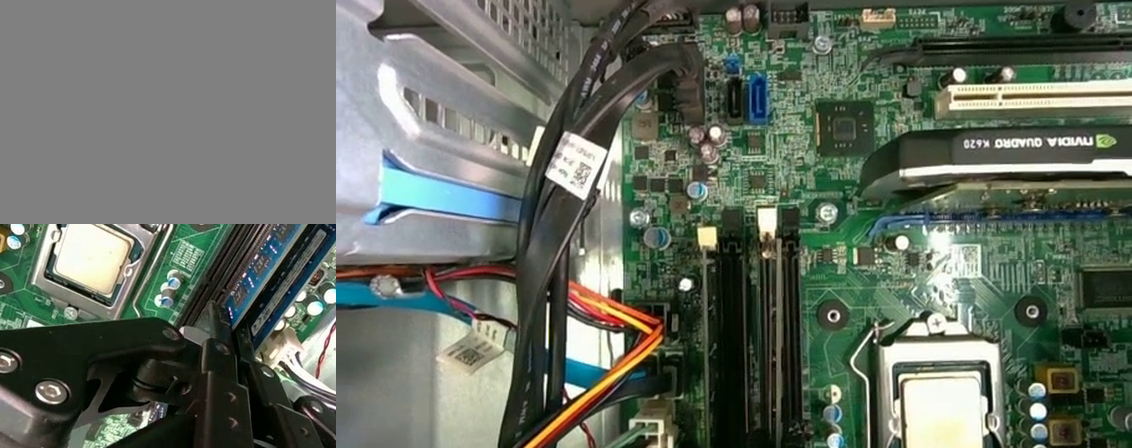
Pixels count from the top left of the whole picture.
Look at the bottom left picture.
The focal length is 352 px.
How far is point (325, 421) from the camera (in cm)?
11.8
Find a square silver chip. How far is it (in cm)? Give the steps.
Pixel: (93, 252)
Edges: (60, 240), (120, 270)
Size in the image = sqrt((120 - 60)**2 + (270 - 240)**2) = 67 px
Actual size ~ 3.0 cm
Distance from the camera = focal length * actual size / size in the image = 352 * 3.0 / 67 = 15.8 cm
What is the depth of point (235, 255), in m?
0.166
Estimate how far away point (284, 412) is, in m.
0.105
